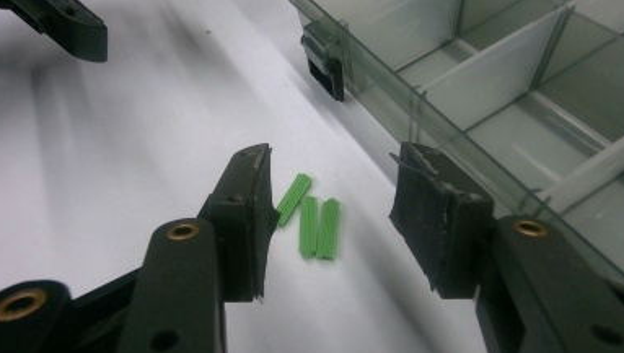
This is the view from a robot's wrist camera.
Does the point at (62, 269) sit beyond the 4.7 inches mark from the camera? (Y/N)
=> Y.
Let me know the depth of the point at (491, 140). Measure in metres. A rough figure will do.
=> Around 0.15 metres.
